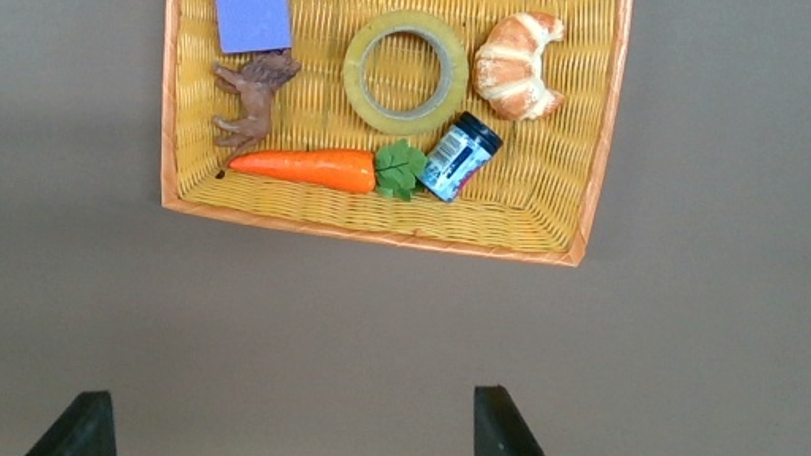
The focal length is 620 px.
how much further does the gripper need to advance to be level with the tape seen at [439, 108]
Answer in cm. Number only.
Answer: 39.6
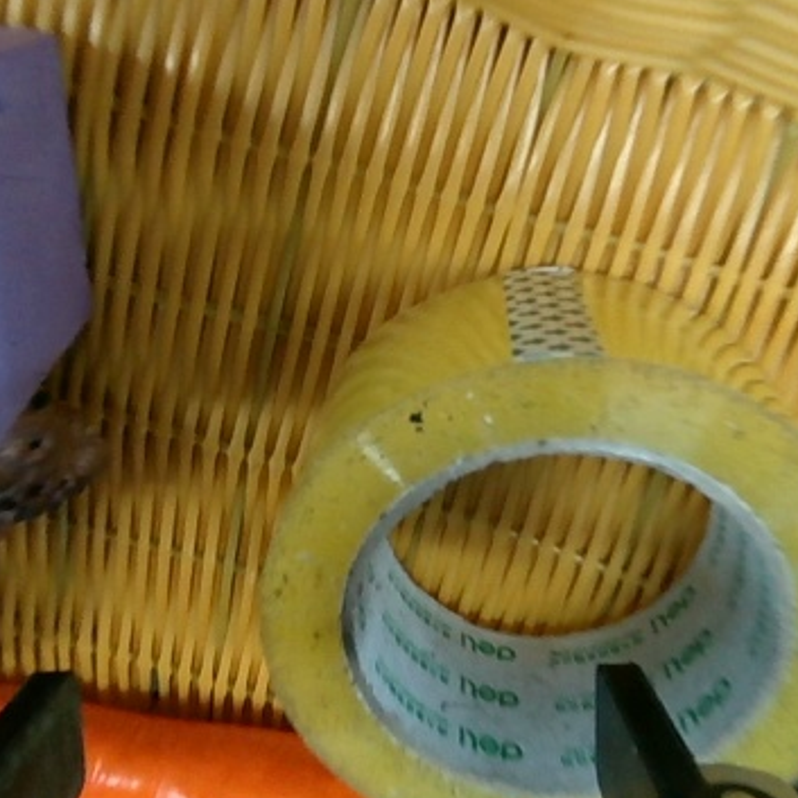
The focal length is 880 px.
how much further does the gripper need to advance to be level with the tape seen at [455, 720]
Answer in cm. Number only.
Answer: 1.9
